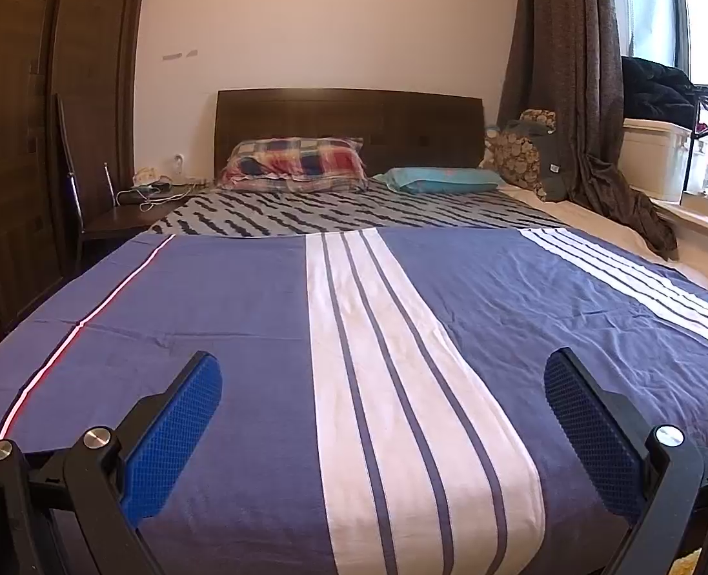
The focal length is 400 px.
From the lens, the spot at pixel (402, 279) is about 2.6 ft away.
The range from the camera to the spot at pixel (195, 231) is 3.6 ft.
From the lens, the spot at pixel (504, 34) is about 6.1 ft away.
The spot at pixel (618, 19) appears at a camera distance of 4.3 ft.
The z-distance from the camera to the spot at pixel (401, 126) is 6.6 ft.
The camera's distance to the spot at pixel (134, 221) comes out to 4.8 ft.
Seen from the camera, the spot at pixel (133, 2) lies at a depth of 5.1 ft.
